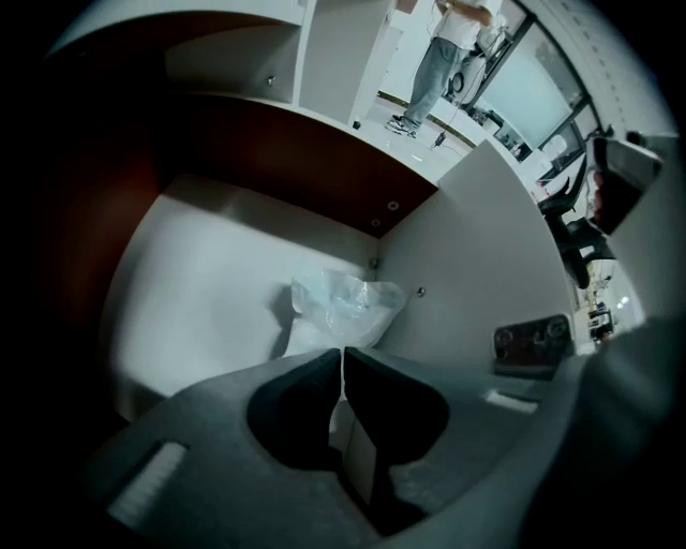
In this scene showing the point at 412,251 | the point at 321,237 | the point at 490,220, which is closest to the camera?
the point at 490,220

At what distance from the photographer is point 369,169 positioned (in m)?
0.125

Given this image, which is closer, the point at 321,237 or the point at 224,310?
the point at 224,310

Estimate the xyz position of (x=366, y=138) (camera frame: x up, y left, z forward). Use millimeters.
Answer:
(105, -18, 105)

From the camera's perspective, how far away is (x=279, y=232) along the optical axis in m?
0.165

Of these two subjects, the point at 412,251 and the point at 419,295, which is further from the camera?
the point at 412,251

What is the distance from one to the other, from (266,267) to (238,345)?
0.255 feet

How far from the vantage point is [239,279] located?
0.138 m

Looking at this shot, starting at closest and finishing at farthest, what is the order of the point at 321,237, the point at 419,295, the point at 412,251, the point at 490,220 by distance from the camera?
the point at 490,220 < the point at 419,295 < the point at 412,251 < the point at 321,237

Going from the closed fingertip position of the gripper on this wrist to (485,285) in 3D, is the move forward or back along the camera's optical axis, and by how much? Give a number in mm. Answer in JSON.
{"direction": "back", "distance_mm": 39}

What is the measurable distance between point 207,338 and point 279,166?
0.569 ft

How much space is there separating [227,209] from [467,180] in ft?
0.747

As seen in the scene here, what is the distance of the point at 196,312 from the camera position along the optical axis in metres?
0.116

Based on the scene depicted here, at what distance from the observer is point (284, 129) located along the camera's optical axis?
0.100 metres

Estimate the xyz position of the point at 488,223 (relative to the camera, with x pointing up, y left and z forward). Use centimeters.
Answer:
(2.9, -8.7, 7.5)

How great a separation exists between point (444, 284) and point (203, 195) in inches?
9.97

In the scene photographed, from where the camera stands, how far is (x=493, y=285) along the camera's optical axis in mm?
66

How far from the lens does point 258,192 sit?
169 millimetres

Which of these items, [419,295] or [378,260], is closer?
[419,295]

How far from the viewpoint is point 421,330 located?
0.104 m

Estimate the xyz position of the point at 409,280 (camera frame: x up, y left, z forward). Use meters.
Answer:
(-0.007, -0.061, 0.140)

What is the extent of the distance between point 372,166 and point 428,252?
85 mm

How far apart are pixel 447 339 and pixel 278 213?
0.632 feet

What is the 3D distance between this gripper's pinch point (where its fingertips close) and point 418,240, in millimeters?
104

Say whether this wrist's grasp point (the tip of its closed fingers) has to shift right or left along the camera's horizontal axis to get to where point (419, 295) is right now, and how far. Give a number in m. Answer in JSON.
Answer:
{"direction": "right", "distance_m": 0.051}

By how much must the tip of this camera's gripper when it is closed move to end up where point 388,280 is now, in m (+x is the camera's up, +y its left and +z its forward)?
(0.046, -0.039, 0.051)

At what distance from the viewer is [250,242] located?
0.151 m
